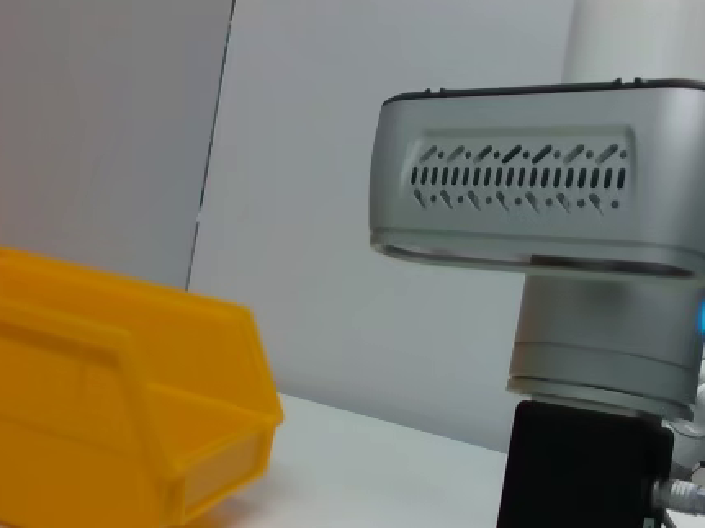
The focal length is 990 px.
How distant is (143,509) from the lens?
1.564 feet

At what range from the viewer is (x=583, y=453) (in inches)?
12.46

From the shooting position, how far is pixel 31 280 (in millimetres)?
629

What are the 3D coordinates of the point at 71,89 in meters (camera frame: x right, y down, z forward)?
(-0.195, -0.121, 0.696)

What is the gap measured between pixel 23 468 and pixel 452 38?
52.9 centimetres

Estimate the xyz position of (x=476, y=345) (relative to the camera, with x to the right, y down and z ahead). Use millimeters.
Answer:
(109, 72, 872)

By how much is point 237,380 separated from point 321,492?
0.12 meters

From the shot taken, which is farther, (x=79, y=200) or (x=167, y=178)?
(x=167, y=178)

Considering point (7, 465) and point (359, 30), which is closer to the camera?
point (7, 465)

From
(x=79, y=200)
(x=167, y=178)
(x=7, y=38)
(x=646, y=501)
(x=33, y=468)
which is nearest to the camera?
(x=646, y=501)

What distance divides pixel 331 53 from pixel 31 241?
12.99 inches

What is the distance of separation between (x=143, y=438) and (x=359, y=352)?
44.1cm

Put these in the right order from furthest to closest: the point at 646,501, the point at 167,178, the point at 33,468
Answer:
the point at 167,178 > the point at 33,468 > the point at 646,501

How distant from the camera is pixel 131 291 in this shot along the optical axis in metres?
0.61

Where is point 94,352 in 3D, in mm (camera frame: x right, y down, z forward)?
(-124, 42, 473)

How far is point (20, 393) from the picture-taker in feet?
1.61

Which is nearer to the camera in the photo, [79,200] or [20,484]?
[20,484]

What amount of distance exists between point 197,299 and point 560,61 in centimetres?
40.5

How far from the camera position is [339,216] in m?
0.89

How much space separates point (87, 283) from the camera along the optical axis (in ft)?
2.03

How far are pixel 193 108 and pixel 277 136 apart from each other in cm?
7.9

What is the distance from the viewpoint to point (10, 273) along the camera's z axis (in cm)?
63.2

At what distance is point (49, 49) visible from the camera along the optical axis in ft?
2.18
